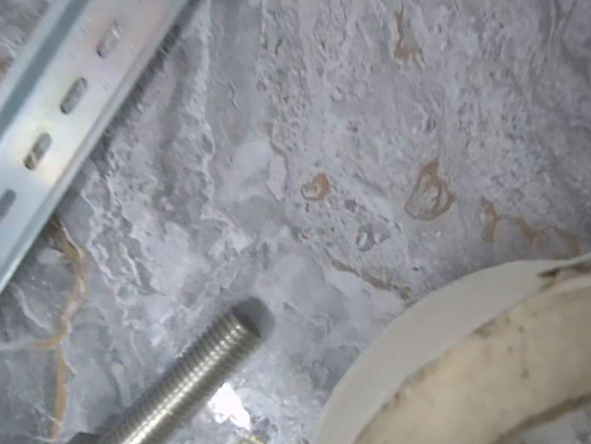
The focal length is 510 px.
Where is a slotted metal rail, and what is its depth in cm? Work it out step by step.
Position in the image: (50, 113)
Endpoints: (3, 77), (98, 140)
Span in the image = √((98 - 3)² + (140 - 77)²) = 114 px
Actual span ≈ 3.4 cm
Depth = focal length · actual span / span in the image = 510 · 3.4 / 114 = 15.2 cm
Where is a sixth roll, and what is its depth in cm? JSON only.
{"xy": [543, 355], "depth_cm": 7.1}
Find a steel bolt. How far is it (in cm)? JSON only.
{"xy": [150, 411], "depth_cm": 14.1}
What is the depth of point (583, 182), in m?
0.145
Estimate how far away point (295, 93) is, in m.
0.151
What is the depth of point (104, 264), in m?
0.155
